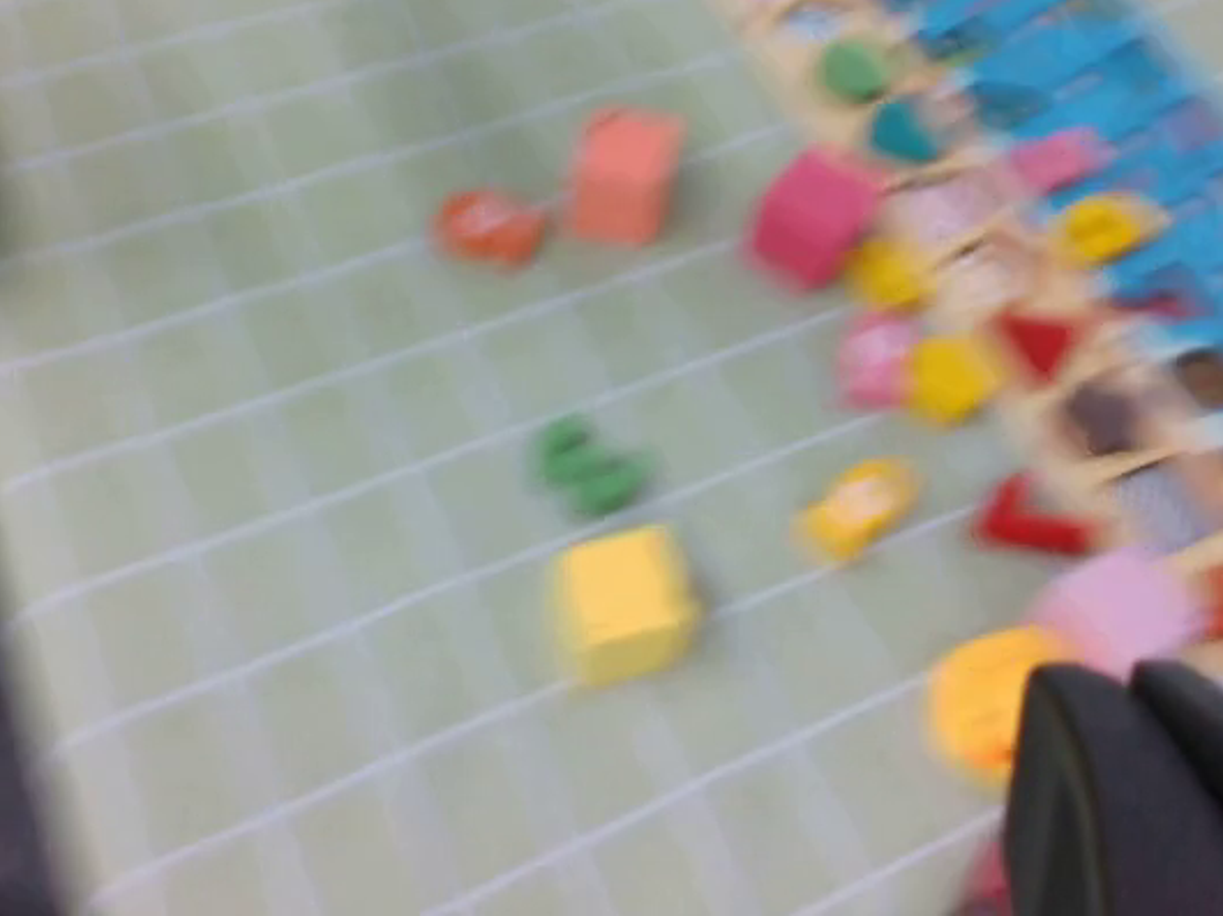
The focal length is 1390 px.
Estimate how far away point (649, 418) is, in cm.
50.5
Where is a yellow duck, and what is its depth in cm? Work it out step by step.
Location: (984, 695)
Edge pixels: (951, 762), (1011, 627)
Apparent size = √((1011 − 951)² + (762 − 627)²) = 148 px
Actual size ≈ 4.9 cm
Depth = focal length × actual size / apparent size = 1390 × 4.9 / 148 = 46.0 cm
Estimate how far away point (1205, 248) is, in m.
0.578
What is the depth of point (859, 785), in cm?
44.1
